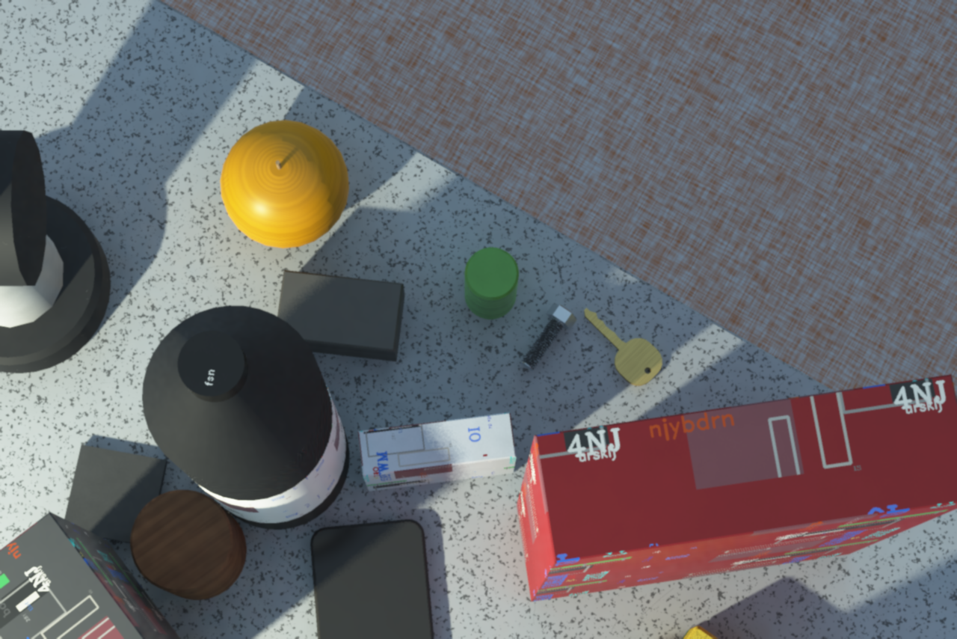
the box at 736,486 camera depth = 851 mm
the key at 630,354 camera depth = 1155 mm
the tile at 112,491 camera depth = 1132 mm
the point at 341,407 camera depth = 1150 mm
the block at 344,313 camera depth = 1128 mm
